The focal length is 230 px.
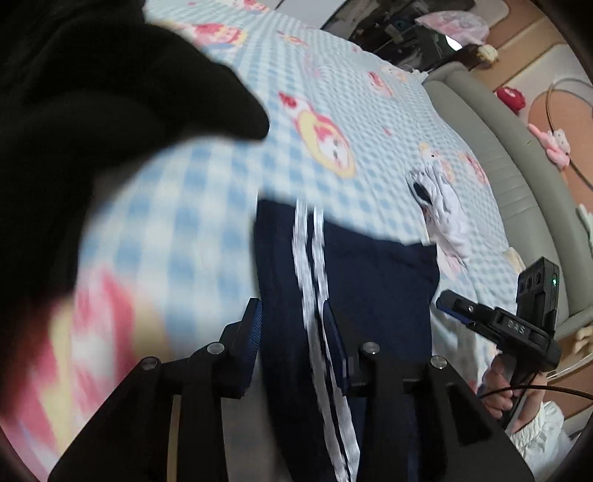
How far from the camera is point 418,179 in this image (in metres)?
0.357

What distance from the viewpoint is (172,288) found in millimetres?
102

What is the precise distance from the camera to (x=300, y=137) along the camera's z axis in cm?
22.8

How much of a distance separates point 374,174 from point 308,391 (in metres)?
0.295

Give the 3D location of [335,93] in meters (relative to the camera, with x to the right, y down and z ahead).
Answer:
(0.096, -0.333, 0.409)

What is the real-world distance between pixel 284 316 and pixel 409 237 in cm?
22.3

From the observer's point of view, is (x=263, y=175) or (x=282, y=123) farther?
(x=282, y=123)

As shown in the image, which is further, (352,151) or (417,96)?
(417,96)

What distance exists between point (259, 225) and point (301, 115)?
185 mm

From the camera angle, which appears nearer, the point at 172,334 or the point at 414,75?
the point at 172,334

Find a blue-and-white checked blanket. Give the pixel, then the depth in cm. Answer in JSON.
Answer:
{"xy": [230, 207], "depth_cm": 14.2}

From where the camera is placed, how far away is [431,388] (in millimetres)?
53

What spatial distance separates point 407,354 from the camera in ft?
0.538

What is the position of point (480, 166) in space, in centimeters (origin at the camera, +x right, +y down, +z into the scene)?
(79.3, -33.8, 66.9)

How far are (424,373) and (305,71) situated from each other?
500 mm

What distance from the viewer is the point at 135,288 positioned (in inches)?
3.55

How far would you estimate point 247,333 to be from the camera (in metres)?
0.088

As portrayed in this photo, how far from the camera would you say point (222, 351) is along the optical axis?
0.246 feet
